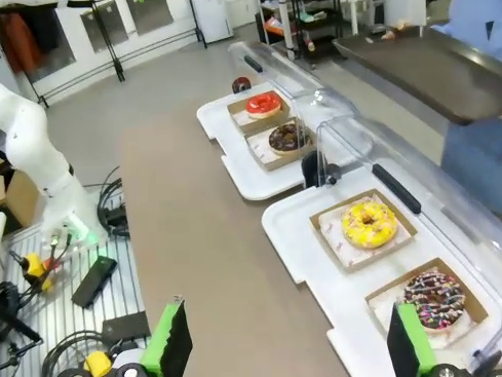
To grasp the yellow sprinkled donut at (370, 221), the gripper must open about 92 mm.
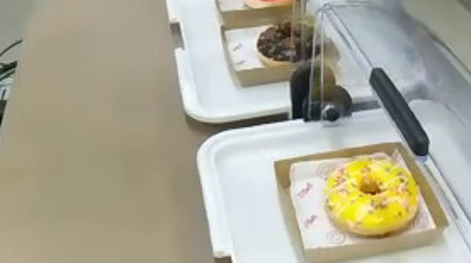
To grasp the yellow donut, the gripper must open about 92 mm.
